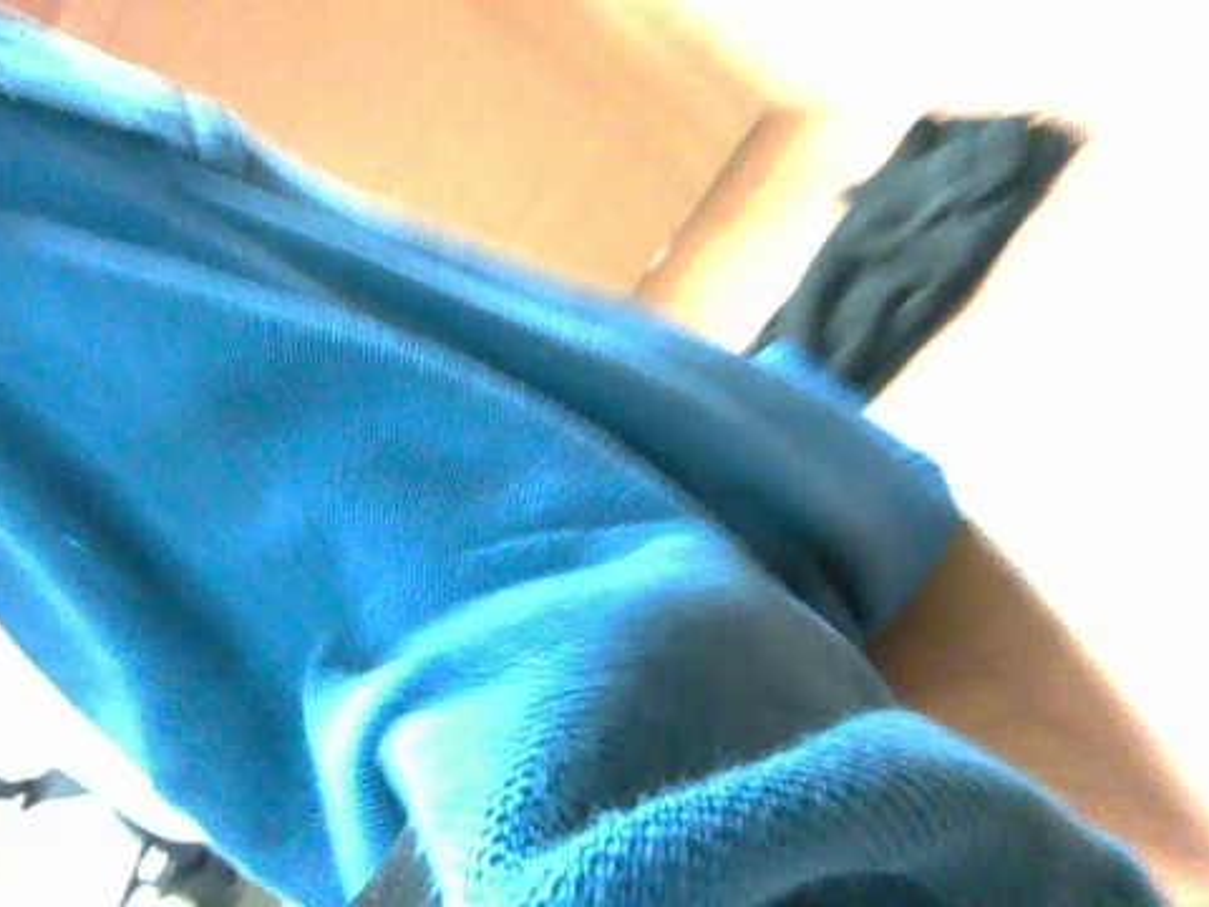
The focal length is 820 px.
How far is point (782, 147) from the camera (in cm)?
78.6
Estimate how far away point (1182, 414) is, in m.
0.316
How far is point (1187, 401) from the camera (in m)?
0.317
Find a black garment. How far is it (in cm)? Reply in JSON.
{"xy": [938, 210], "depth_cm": 47.4}
